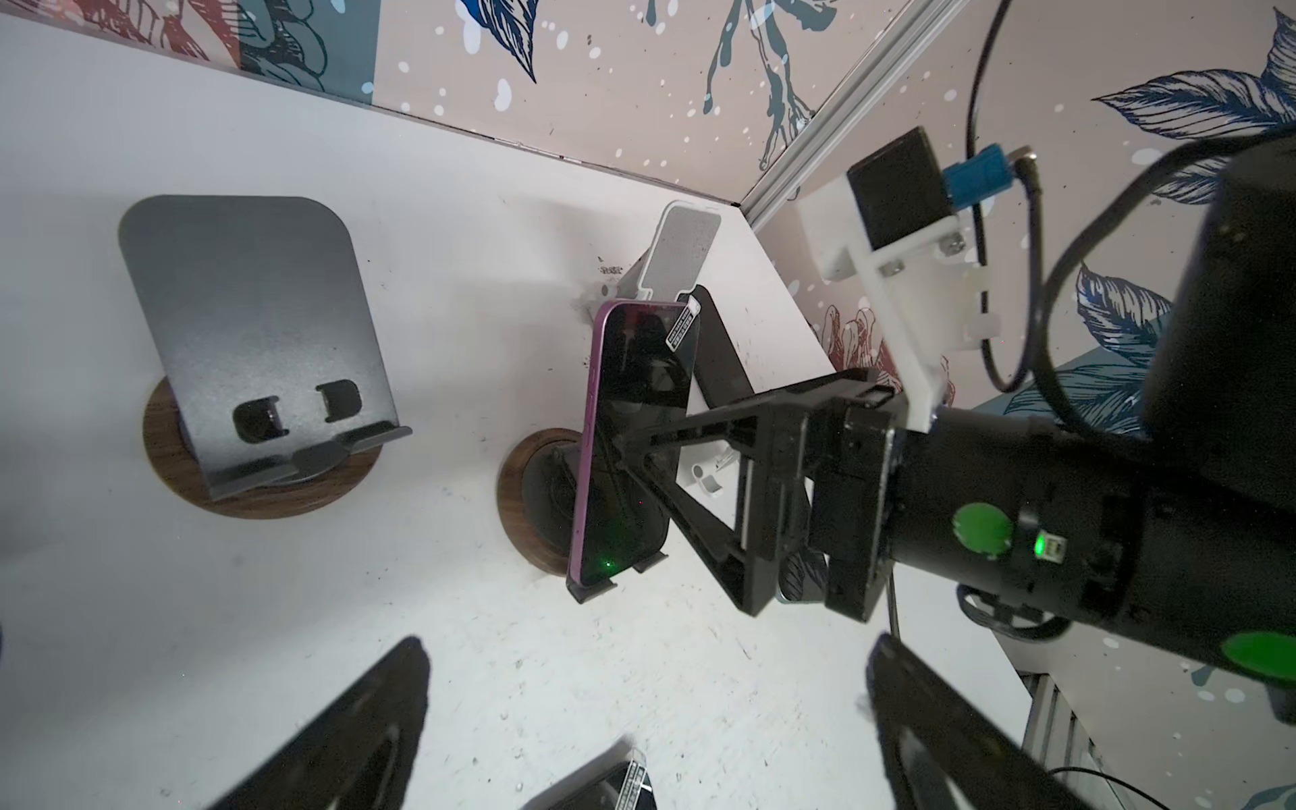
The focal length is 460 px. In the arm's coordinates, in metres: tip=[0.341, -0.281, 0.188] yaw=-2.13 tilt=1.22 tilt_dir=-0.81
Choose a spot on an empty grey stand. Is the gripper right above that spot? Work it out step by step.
Empty grey stand: at (253, 336)
Where the gripper would land: (429, 731)
Gap right in the picture ≈ -0.113 m
Gap up in the picture ≈ 0.107 m
Picture right, in the arm's axes = (cos(yaw), sin(yaw)) = (cos(-2.13), sin(-2.13)) = (-0.531, -0.848)
Picture up, in the arm's axes = (-sin(yaw), cos(yaw)) = (0.848, -0.531)
Move = gap right * picture right + gap up * picture up = -0.113 * (-0.531, -0.848) + 0.107 * (0.848, -0.531) = (0.151, 0.039) m
New position = tip + move = (0.341, -0.281) + (0.151, 0.039) = (0.492, -0.242) m
Distance to move = sqrt(0.151^2 + 0.039^2) = 0.156 m
Lined up (within 0.02 m)? 0.156 >= 0.02, so no
